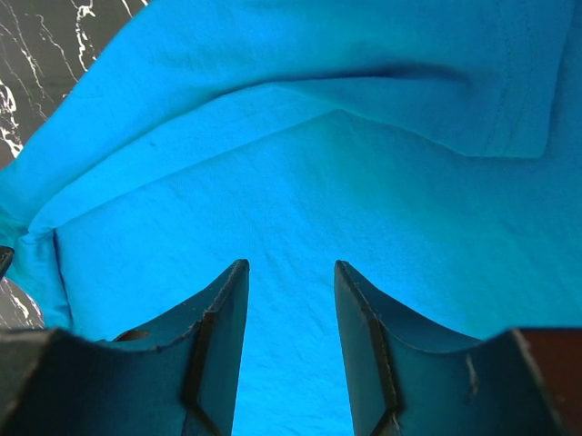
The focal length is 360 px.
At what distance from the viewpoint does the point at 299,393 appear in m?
0.27

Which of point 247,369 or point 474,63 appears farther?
point 247,369

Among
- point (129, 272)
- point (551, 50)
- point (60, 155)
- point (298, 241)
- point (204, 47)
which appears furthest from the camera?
point (129, 272)

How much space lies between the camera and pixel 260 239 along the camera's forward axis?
0.721 ft

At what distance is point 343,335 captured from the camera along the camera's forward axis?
12.8cm

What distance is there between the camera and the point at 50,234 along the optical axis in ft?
1.13

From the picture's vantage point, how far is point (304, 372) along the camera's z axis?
25.5 cm

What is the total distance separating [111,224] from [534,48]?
0.30 metres

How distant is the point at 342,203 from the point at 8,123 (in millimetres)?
317

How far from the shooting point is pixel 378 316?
0.286 feet

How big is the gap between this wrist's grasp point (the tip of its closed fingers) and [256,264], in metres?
0.09

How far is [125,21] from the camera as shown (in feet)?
0.66

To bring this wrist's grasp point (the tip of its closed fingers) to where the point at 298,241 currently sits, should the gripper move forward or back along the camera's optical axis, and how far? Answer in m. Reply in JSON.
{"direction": "forward", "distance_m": 0.057}

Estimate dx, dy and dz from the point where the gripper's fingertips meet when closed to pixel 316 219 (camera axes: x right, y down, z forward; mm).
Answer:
(13, -21, 44)

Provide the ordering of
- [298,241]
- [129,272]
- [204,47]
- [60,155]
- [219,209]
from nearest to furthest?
1. [204,47]
2. [298,241]
3. [219,209]
4. [60,155]
5. [129,272]

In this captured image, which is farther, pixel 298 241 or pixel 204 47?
pixel 298 241

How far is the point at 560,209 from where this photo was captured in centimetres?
13.6

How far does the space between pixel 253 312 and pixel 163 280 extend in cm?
9.0

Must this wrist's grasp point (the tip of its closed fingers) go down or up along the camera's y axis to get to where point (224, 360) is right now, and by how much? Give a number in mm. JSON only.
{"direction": "down", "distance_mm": 19}

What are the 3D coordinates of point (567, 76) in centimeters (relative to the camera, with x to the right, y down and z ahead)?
(9.2, -4.9, 11.8)

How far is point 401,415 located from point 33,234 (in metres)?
0.37

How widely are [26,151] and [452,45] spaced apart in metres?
0.33

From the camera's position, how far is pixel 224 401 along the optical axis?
3.92 inches

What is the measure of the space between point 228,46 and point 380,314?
143mm

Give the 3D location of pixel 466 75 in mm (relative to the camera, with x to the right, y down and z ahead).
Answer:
(62, -52, 127)

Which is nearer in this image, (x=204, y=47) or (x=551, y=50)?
(x=551, y=50)

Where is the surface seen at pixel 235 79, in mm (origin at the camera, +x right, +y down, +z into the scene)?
(-29, -69, 172)
